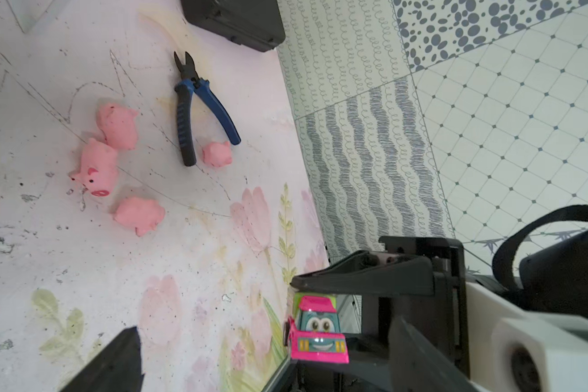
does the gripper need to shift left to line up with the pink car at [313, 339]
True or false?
False.

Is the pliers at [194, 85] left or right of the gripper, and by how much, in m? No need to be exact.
0.10 metres to the left.

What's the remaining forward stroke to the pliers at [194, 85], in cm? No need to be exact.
37 centimetres.

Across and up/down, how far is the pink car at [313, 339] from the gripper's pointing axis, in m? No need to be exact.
0.02 metres to the right / 0.05 metres down.

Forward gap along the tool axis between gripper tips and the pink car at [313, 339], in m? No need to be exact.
0.04 metres.

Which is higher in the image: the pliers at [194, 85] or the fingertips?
The pliers at [194, 85].

